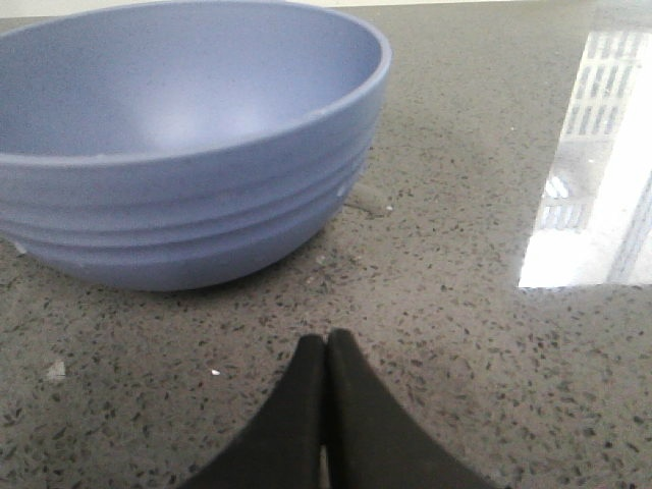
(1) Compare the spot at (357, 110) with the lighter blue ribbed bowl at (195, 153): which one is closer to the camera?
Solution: the lighter blue ribbed bowl at (195, 153)
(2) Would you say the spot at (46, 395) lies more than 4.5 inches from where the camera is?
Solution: yes
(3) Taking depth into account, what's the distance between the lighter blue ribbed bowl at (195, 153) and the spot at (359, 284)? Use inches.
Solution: 3.4 inches
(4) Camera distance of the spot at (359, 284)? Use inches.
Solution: 7.2 inches
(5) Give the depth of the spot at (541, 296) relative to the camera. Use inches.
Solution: 7.0 inches
